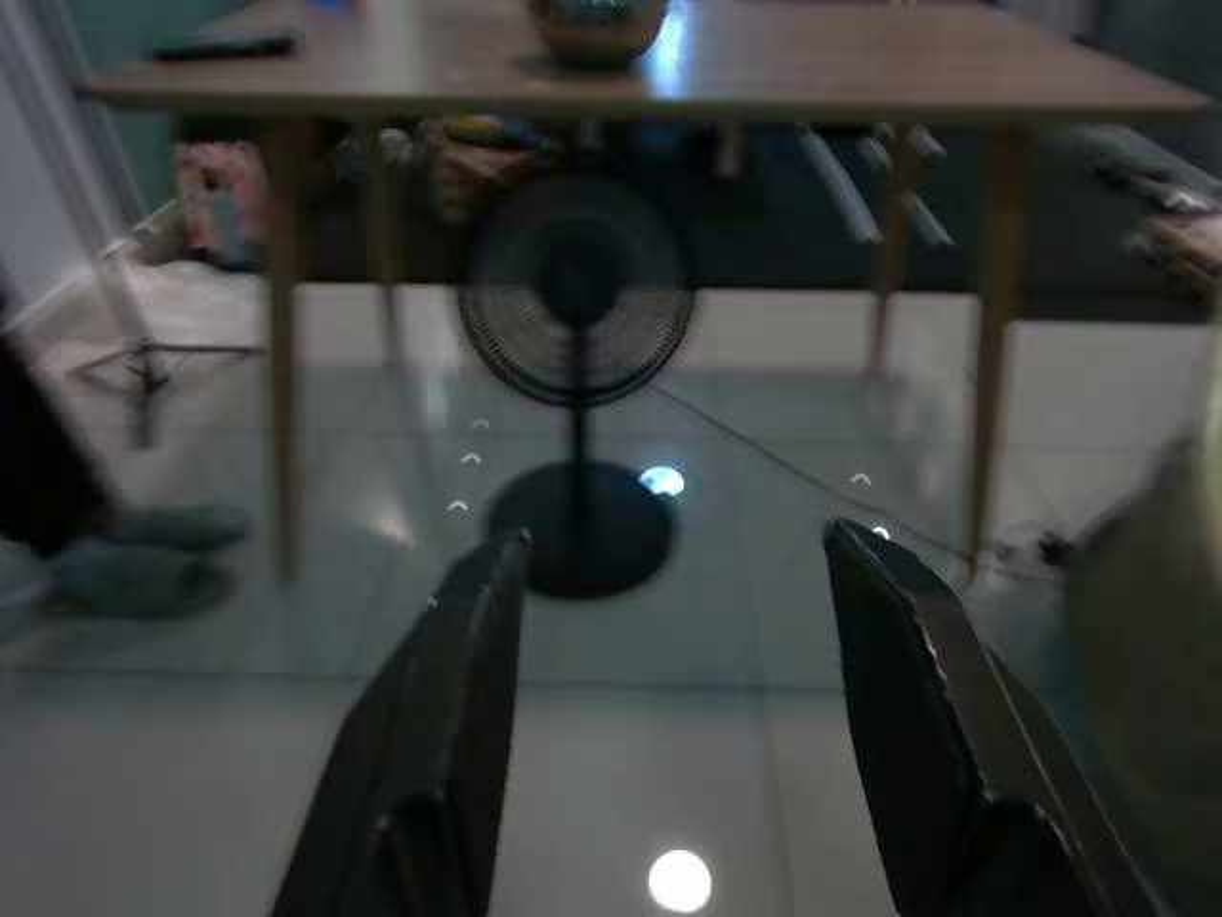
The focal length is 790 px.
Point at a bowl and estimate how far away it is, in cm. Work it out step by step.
Location: (587, 33)
Opposite edges: (541, 34), (655, 34)
Size in the image = 655 - 541 = 114 px
Real size ≈ 12.0 cm
Distance from the camera = focal length × real size / size in the image = 790 × 12.0 / 114 = 83.2 cm
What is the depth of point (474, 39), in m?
0.90
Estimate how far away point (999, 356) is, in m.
1.01
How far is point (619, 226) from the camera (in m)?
0.98
